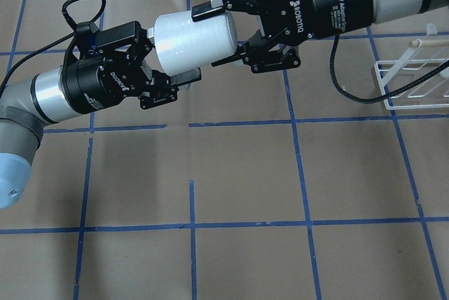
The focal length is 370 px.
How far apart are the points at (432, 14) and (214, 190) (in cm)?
76.4
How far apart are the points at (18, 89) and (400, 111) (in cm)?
82.8
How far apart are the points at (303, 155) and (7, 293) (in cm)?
69.8
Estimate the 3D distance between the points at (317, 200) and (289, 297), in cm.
20.9
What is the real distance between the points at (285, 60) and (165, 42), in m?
0.15
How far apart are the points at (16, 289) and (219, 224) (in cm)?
43.9
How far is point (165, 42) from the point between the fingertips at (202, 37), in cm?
5.0
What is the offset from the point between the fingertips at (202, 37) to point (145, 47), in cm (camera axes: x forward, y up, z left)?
1.6, -0.9, 7.1
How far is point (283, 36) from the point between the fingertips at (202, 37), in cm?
9.4
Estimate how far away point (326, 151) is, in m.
0.84
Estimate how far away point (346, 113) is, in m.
0.87
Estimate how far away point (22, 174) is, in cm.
46.5
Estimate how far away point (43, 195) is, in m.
0.83
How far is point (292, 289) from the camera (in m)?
0.72
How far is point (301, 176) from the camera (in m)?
0.82
